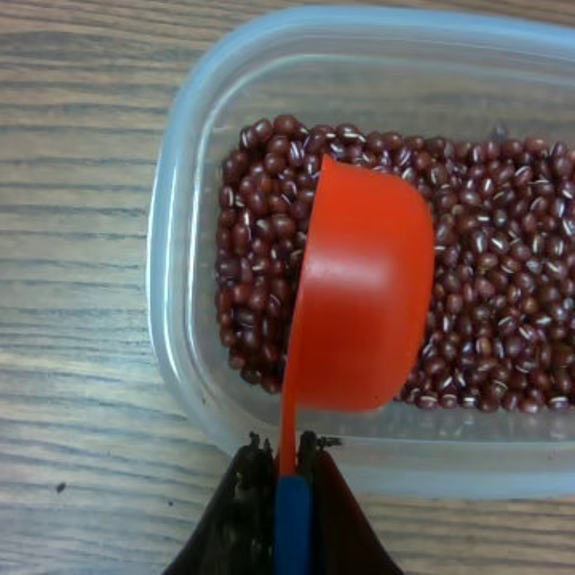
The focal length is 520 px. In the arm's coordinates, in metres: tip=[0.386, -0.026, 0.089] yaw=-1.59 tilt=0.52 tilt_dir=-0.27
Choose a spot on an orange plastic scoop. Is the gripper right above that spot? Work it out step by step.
Orange plastic scoop: pixel (369, 256)
Where the gripper would land: (263, 399)
Error right in the picture ≈ 0.017 m
Error up in the picture ≈ 0.042 m
Picture right, in the arm's axes = (cos(yaw), sin(yaw)) = (cos(-1.59), sin(-1.59)) = (-0.019, -1.000)
Picture up, in the arm's axes = (-sin(yaw), cos(yaw)) = (1.000, -0.019)
Move = error right × picture right + error up × picture up = 0.017 × (-0.019, -1.000) + 0.042 × (1.000, -0.019) = (0.042, -0.018) m
Target = tip + move = (0.386, -0.026) + (0.042, -0.018) = (0.428, -0.044) m
Distance to move = √(0.042² + (-0.018)²) = 0.046 m
Lined up (within 0.02 m)? 0.046 ≥ 0.02, so no
